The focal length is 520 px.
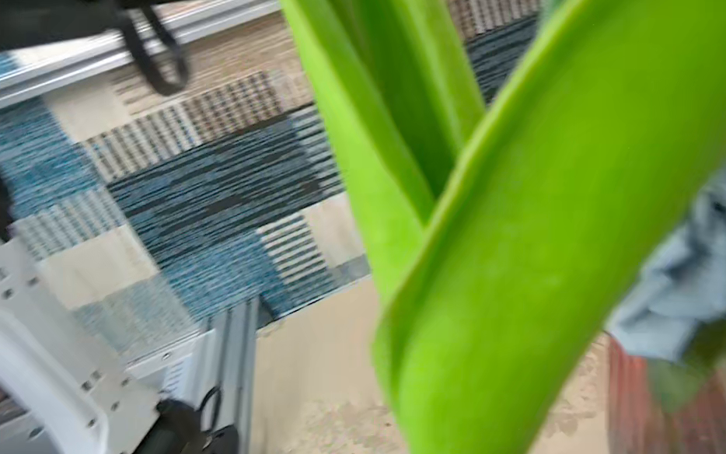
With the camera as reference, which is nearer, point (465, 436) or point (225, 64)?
point (465, 436)

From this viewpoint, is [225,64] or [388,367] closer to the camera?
[388,367]

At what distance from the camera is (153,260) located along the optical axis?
2.772 ft

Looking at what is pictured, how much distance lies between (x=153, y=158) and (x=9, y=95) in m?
0.163

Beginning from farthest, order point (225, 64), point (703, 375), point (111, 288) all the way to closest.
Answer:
point (111, 288)
point (225, 64)
point (703, 375)

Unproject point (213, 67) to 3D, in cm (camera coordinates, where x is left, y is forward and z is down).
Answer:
(18.9, 71.0, -19.8)

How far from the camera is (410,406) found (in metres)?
0.072

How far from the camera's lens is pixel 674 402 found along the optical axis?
0.576 feet

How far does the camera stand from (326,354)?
73.3cm

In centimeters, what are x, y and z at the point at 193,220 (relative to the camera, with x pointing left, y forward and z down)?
(23.2, 81.9, -1.7)

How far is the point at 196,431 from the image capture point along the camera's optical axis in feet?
1.871

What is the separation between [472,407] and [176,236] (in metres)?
0.807

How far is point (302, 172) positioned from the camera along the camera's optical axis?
801 mm

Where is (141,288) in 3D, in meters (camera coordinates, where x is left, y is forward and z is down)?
(0.309, 0.863, 0.072)

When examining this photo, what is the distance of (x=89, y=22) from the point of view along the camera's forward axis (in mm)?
147

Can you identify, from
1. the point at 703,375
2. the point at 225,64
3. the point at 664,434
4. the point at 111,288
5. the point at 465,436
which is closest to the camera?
the point at 465,436

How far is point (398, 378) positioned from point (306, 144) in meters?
0.724

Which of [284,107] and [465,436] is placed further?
[284,107]

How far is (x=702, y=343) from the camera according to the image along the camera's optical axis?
16.2cm

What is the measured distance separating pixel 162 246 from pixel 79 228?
10.2cm

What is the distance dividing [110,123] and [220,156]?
0.134m

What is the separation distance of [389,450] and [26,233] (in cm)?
55.3

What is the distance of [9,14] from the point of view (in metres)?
0.139
